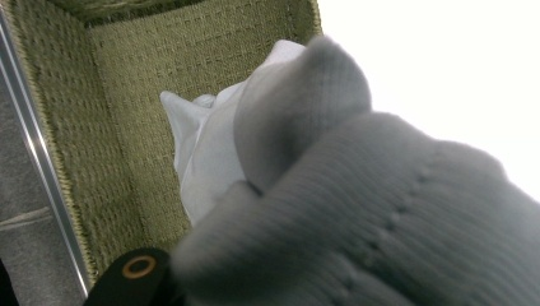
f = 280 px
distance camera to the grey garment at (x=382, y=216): 6 cm
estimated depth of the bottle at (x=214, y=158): bottle not found
